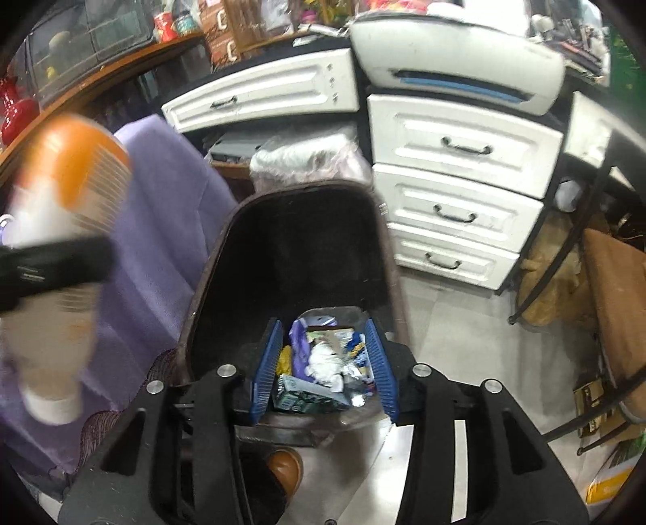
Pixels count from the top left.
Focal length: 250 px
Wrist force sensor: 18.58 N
> In the actual world, the open dark trash bin near (291, 250) is how far from the printer near (456, 69)? Reply in plain English.
It comes to 44.4 centimetres.
> What's the 3D distance the spot at (425, 105) to the spot at (531, 204)? Reply in plain English.
Around 32.7 centimetres, point to point.
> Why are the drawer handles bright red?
The drawer handles aren't red; they are dark.
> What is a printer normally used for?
Printing documents and images
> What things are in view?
A bottle, a bin with trash in it, white drawers, a printer, a chair, purple cloth and a gripper are in view.
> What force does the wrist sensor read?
The wrist force sensor reads 18.58 N.
> Looking at this photo, what's the depth of the printer near (456, 69)? Reply in plain English.
28.4 centimetres or so.
